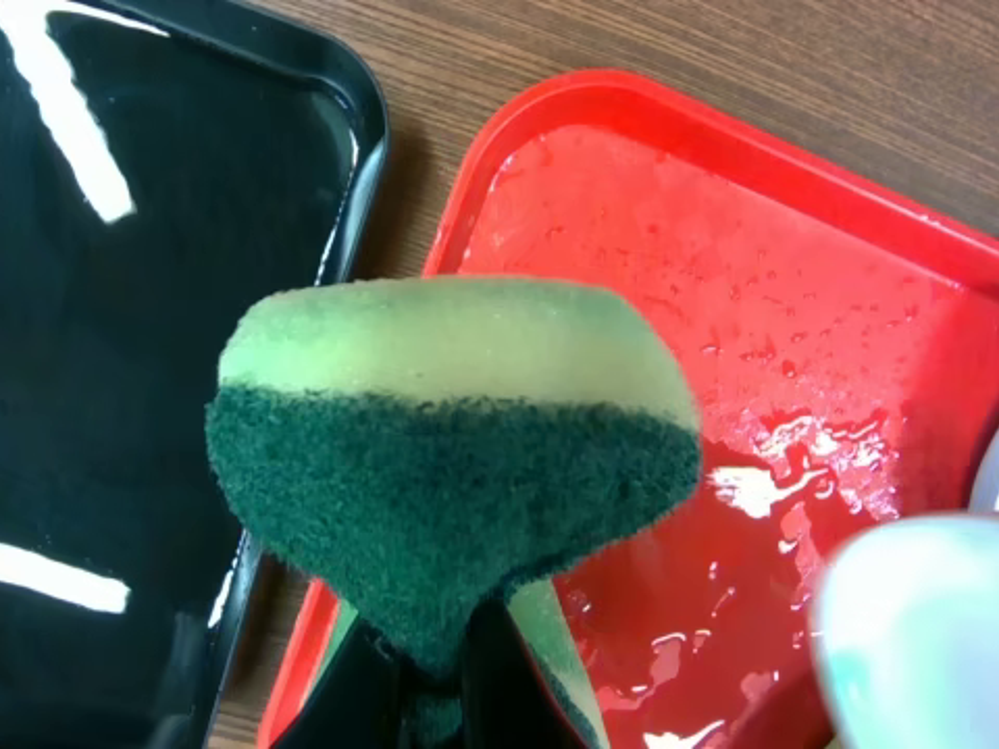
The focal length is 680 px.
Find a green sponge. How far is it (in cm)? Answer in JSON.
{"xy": [452, 415], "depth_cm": 7.1}
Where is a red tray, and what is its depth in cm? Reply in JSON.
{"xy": [860, 325], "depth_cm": 25.5}
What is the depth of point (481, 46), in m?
0.220
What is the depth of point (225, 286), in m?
0.224
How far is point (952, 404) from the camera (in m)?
0.268
